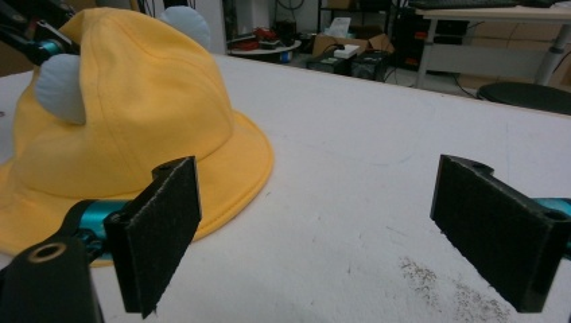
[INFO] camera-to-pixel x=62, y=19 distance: 232 mm
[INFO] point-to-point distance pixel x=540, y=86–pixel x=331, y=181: 1214 mm
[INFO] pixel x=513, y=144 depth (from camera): 266 mm
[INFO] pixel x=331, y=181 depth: 224 mm
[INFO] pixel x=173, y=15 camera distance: 222 mm
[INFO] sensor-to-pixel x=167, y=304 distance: 142 mm
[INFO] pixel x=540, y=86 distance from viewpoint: 1025 mm
